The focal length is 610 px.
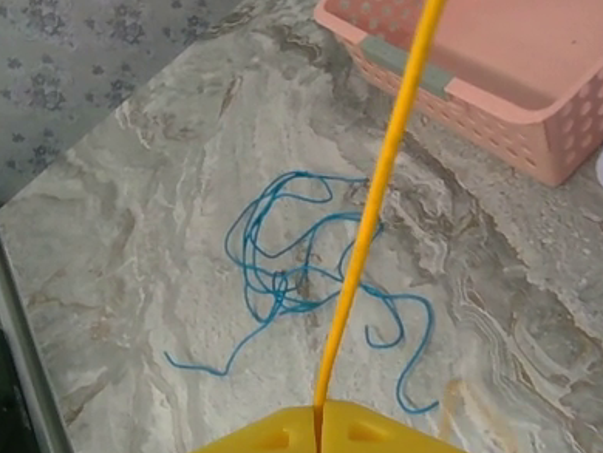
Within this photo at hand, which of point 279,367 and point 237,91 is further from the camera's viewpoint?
point 237,91

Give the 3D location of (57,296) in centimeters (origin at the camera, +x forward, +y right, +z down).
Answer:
(52.4, -21.0, 6.0)

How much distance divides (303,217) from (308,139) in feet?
0.245

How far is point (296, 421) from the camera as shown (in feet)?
0.280

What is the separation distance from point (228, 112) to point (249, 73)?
4.7cm

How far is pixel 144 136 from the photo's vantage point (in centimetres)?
59.0

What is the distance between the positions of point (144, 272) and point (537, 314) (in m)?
0.302

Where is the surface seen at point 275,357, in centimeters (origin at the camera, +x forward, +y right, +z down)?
(40.0, -1.7, 8.6)

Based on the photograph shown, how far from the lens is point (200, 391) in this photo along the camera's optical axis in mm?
413

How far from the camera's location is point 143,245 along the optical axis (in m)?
0.512

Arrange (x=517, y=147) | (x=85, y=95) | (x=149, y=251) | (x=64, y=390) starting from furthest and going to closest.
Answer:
(x=85, y=95)
(x=149, y=251)
(x=64, y=390)
(x=517, y=147)

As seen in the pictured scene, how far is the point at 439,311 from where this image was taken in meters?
0.368

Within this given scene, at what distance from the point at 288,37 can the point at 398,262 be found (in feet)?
0.920

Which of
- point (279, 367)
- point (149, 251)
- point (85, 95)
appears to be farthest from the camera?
point (85, 95)

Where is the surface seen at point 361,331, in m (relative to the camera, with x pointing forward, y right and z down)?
(0.384, 0.038, 0.066)

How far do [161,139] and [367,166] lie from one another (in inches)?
8.79

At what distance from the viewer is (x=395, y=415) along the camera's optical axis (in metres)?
0.348

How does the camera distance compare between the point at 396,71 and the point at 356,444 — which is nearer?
the point at 356,444

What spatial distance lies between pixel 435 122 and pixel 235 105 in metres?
0.197

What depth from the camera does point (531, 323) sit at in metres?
0.341

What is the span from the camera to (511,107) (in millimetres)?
319

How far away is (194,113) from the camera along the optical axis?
575 mm

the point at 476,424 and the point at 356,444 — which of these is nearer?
the point at 356,444
